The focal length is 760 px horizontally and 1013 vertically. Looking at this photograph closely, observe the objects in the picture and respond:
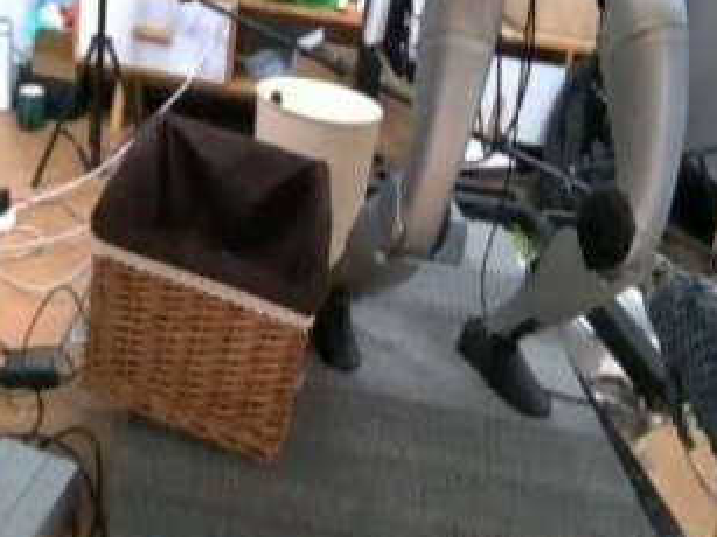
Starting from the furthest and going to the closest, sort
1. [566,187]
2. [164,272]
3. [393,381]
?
[566,187] > [393,381] > [164,272]

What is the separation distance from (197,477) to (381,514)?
0.250 metres

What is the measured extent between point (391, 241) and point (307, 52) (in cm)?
108.8

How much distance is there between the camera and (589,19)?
7.909 ft

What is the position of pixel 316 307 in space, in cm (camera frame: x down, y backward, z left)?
(3.7, -99.0, 5.6)

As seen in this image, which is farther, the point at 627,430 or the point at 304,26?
the point at 304,26

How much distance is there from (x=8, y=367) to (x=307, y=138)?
2.015 ft

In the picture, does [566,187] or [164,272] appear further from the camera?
[566,187]

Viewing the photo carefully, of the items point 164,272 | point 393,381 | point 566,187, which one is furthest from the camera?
point 566,187

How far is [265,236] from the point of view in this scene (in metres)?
1.356

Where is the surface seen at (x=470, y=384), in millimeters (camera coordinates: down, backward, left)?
(147, -1335, -187)

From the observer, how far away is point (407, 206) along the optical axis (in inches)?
43.51

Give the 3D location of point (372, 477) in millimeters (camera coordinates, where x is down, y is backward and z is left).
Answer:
(219, -1076, -17)

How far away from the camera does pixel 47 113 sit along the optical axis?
89.07 inches

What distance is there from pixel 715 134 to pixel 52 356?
5.921 feet

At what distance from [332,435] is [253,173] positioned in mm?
395

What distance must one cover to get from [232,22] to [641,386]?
4.529 feet

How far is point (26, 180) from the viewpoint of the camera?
191.9cm

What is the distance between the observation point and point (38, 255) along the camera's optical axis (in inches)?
63.26

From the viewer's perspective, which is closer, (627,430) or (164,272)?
(164,272)

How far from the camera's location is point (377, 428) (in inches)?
46.18

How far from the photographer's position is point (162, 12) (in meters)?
2.199

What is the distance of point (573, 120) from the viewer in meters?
2.424
